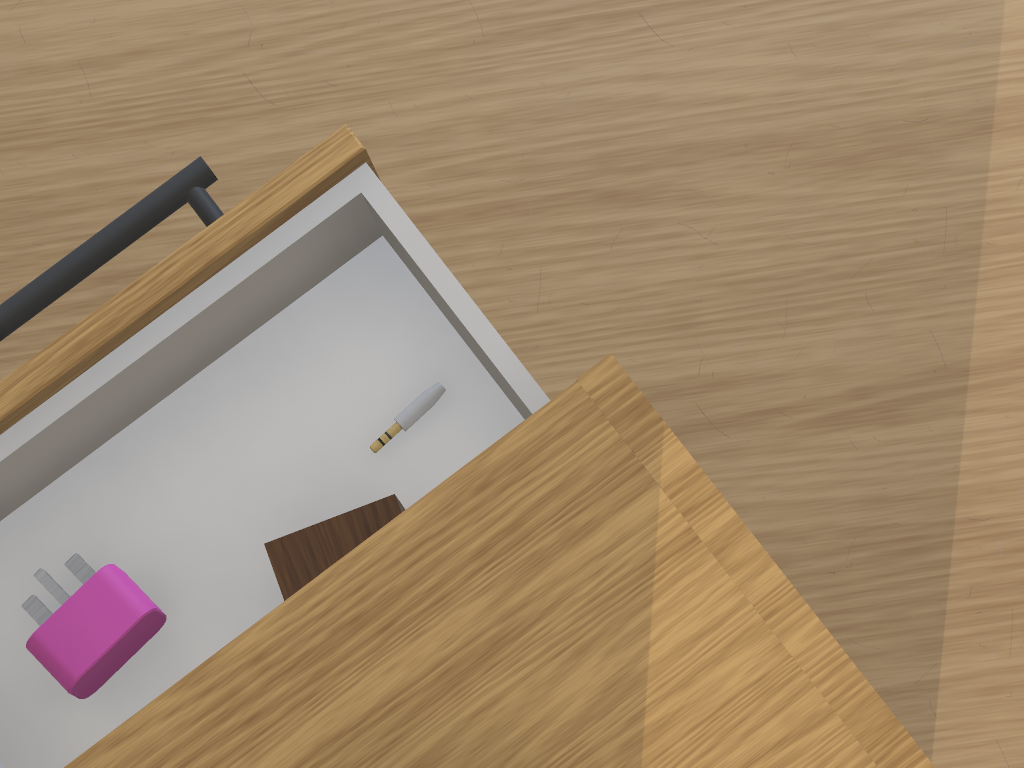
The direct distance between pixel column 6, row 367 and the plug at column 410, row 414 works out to 0.40 meters.
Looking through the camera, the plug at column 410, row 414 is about 1.23 meters away.
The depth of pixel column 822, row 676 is 1.11 meters.
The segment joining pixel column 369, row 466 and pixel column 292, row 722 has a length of 0.14 meters.
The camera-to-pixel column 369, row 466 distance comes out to 1.23 meters.
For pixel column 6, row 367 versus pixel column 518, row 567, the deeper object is pixel column 6, row 367.
